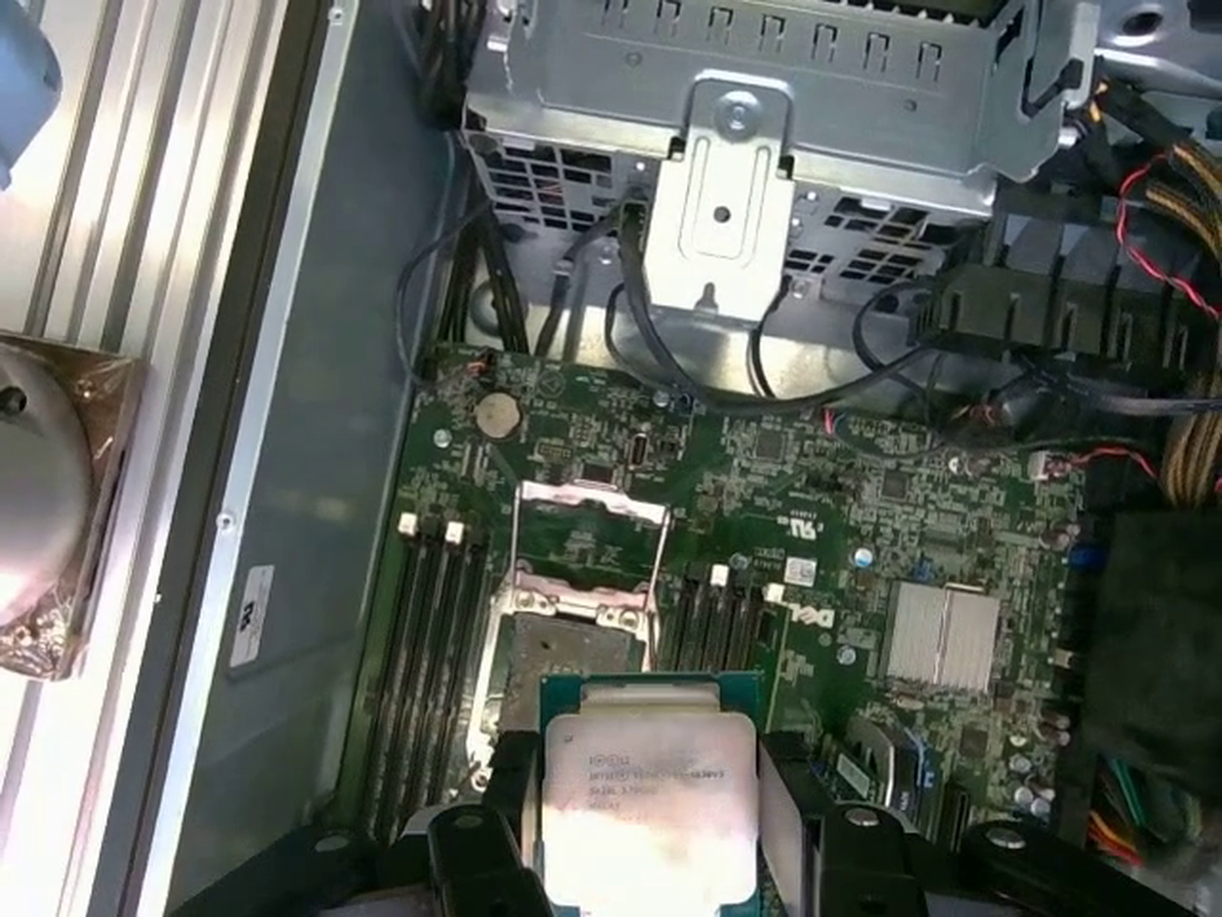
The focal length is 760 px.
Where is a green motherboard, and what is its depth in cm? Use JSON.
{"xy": [804, 558], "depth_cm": 33.7}
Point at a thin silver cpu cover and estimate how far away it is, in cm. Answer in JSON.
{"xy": [652, 793], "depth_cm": 15.0}
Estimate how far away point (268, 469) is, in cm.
20.8
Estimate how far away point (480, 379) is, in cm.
34.5
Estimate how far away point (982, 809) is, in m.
0.327
